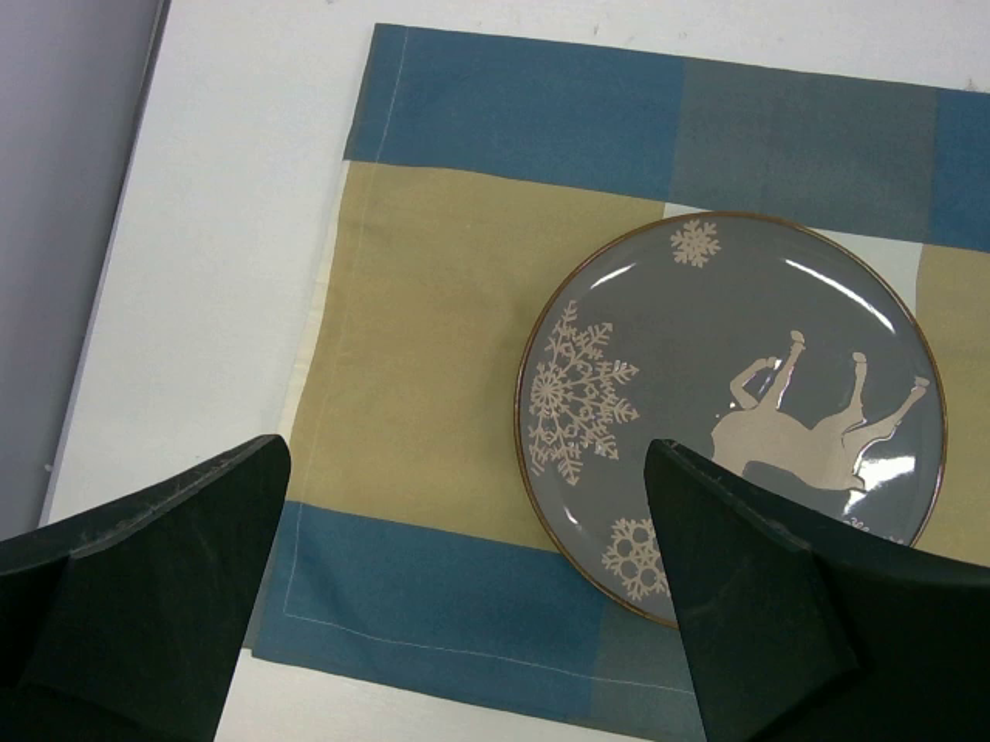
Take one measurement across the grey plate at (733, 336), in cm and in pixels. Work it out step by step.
Real size: about 21.3 cm
Edges: (523, 471), (921, 336)
Apparent size = sqrt((921 - 523)^2 + (471 - 336)^2) = 420 px
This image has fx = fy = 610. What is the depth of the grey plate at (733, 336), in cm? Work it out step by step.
Distance from the camera = focal length * real size / apparent size = 610 * 21.3 / 420 = 30.9 cm
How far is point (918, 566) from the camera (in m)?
0.070
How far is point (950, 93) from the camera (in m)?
0.331
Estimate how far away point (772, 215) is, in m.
0.324
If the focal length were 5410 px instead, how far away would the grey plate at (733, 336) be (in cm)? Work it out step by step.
Distance from the camera = focal length * real size / apparent size = 5410 * 21.3 / 420 = 274.4 cm
